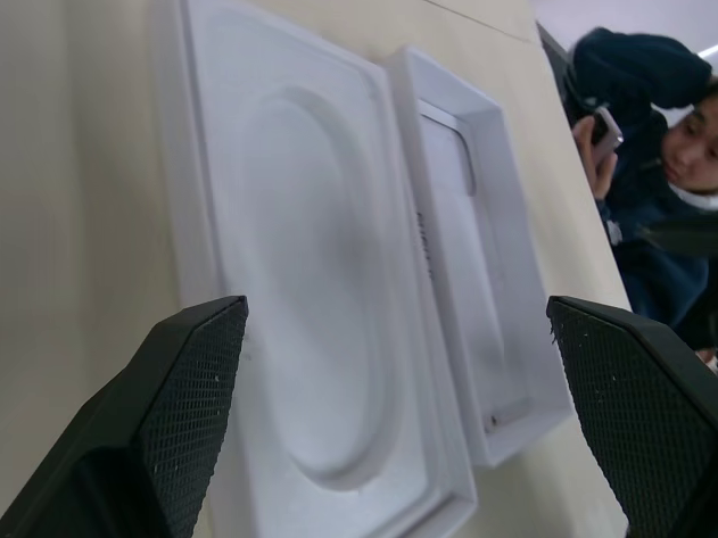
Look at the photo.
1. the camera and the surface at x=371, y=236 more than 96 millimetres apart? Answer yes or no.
yes
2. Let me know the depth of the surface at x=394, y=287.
approximately 166 millimetres
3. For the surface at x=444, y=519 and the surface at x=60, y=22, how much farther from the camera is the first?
approximately 41 millimetres
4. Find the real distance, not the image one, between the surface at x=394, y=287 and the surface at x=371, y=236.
approximately 21 millimetres
